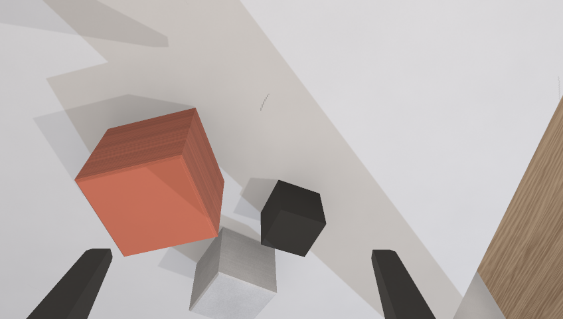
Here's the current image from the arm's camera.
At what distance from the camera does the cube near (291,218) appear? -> 23.0 cm
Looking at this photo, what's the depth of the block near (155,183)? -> 18.5 cm
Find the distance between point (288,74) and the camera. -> 21.4 cm
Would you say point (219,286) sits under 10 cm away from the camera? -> no
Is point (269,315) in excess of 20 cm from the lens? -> yes
